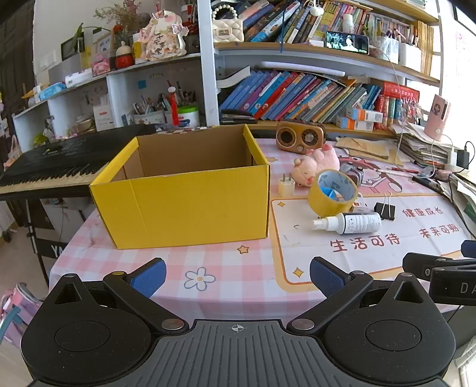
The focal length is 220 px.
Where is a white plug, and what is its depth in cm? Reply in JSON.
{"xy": [286, 186], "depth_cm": 41.1}
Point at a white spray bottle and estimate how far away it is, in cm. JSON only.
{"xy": [351, 223], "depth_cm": 30.8}
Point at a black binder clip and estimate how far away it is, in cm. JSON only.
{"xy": [384, 210], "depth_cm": 35.2}
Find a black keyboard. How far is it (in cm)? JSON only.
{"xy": [59, 162], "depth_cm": 61.3}
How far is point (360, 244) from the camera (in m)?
0.307
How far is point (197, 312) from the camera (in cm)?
25.2
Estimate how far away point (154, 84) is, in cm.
88.0
